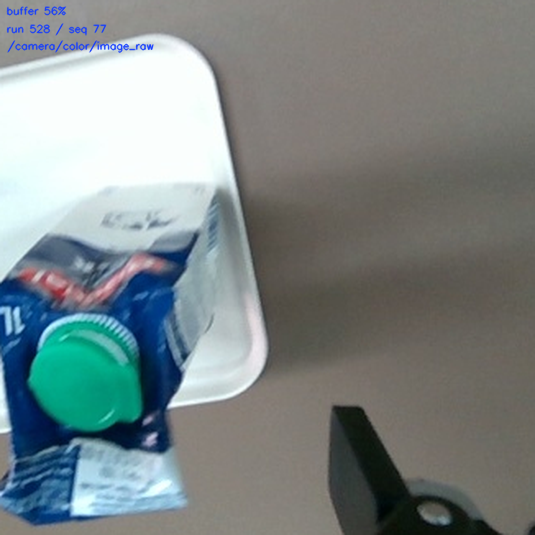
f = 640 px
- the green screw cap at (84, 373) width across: 3.4 cm.
